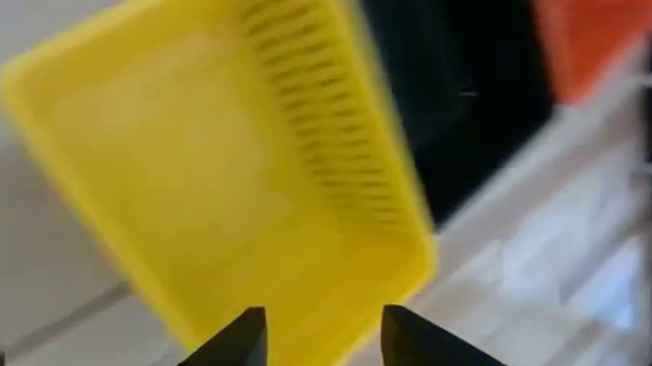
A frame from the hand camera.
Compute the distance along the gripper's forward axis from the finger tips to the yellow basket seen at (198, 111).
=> 14.4 centimetres
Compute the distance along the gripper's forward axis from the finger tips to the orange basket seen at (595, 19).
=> 21.9 centimetres
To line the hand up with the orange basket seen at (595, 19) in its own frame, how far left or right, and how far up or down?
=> right: 18.2 centimetres, up: 9.0 centimetres
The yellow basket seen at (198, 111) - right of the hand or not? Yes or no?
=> no
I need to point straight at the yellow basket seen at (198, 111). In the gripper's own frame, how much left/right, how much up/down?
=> left: 5.2 centimetres, up: 4.0 centimetres
